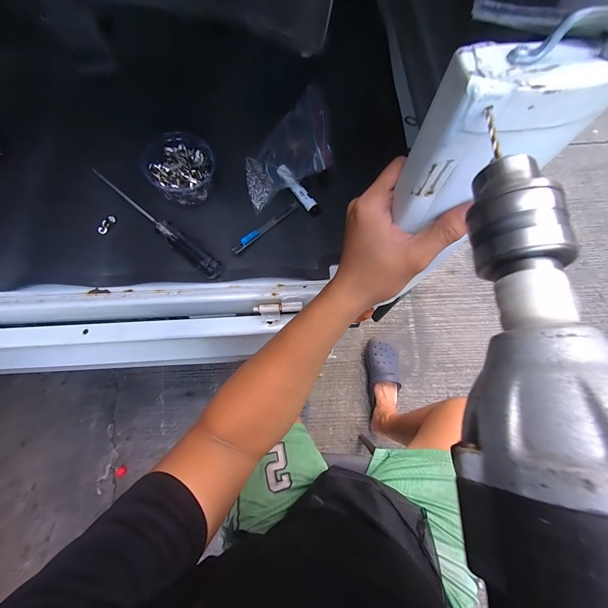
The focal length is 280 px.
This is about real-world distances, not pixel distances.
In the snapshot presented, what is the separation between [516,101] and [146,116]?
1.716ft

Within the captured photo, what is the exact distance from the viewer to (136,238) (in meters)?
0.386

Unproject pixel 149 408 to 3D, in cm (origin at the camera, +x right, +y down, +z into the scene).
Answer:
(-57.7, 39.2, 104.0)

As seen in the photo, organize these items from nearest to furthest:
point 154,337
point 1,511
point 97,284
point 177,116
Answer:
point 97,284 < point 154,337 < point 177,116 < point 1,511

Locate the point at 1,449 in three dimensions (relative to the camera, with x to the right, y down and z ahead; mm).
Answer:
(-982, 472, 902)

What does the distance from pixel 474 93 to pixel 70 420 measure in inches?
52.39

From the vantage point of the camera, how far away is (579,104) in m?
0.140

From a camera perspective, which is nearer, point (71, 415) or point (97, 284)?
point (97, 284)

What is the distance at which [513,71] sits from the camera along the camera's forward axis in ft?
0.430

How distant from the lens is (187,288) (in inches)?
14.99

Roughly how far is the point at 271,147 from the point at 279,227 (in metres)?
0.115

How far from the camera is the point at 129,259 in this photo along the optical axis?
1.272 ft

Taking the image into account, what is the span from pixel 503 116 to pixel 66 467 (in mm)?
1377

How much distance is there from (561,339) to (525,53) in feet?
0.439

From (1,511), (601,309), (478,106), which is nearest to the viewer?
(478,106)

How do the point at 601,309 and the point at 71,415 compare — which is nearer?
the point at 71,415

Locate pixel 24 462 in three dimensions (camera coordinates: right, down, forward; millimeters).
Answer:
(-918, 522, 916)

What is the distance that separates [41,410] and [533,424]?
4.463ft

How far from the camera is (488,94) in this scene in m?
0.129

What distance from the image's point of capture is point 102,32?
0.678 ft

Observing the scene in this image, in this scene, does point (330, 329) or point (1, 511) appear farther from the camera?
point (1, 511)

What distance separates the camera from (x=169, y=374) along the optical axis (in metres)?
1.078

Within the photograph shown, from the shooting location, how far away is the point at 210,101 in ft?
1.636
